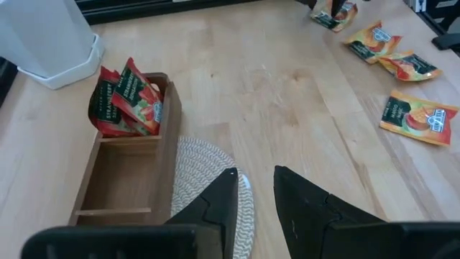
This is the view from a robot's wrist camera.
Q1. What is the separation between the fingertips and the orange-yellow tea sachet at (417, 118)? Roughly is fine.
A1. Right now, the orange-yellow tea sachet at (417, 118) is 30 centimeters from the gripper tips.

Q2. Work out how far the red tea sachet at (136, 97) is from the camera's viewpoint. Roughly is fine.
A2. Along the camera's viewing axis, the red tea sachet at (136, 97) is 24 centimeters out.

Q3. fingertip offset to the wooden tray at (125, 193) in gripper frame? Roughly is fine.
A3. For the tool tip to get to the wooden tray, move it 13 centimeters left, 10 centimeters down and 13 centimeters forward.

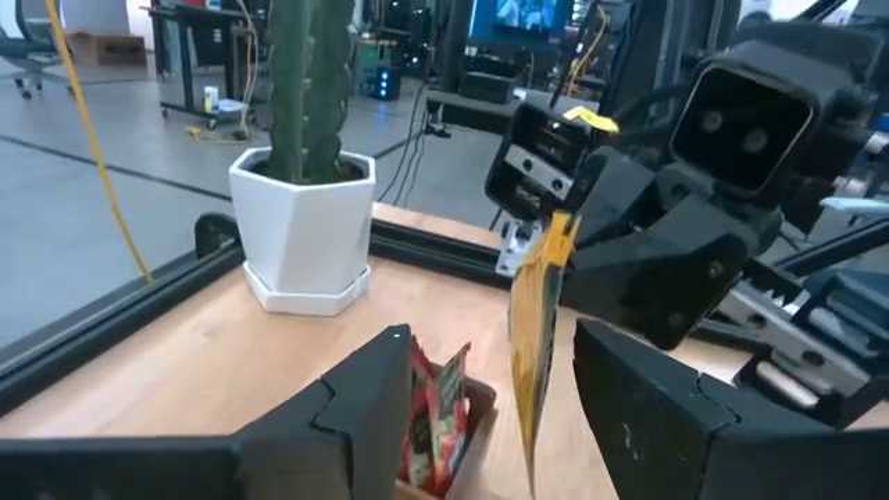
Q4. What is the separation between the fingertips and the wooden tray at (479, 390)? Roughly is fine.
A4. Right now, the wooden tray is 20 centimeters from the gripper tips.

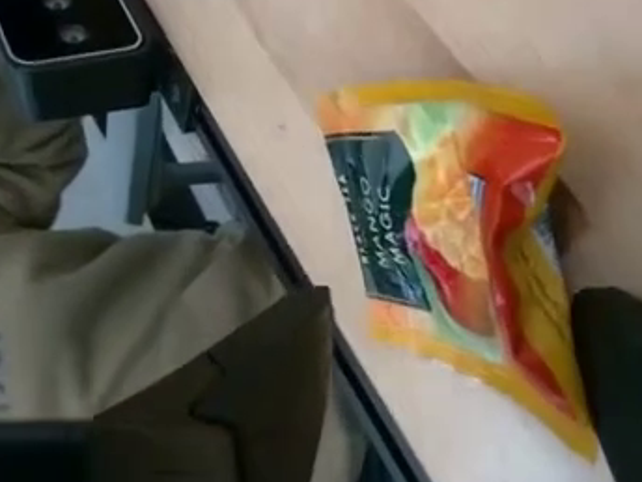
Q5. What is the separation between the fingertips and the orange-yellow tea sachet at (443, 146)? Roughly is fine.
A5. Right now, the orange-yellow tea sachet is 3 centimeters from the gripper tips.

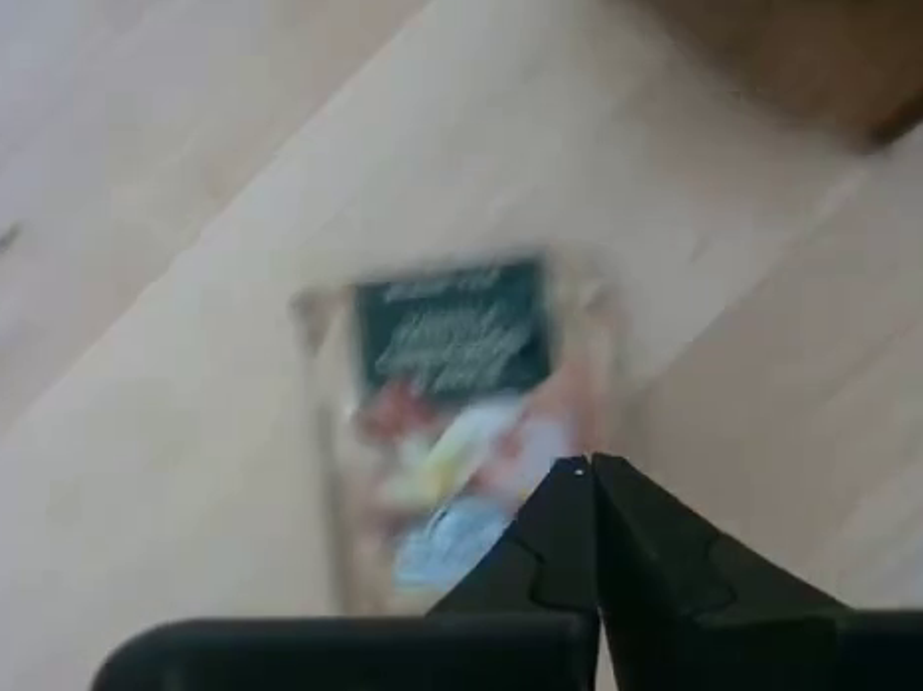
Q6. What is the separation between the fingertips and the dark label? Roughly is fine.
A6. Right now, the dark label is 4 centimeters from the gripper tips.

